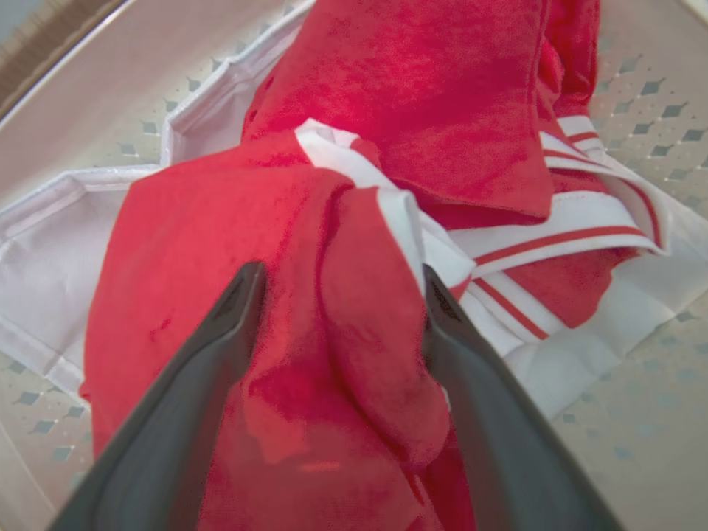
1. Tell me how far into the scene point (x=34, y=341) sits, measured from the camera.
13 centimetres.
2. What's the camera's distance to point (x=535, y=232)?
14 centimetres.
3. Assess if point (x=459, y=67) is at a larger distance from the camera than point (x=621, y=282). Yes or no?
No.
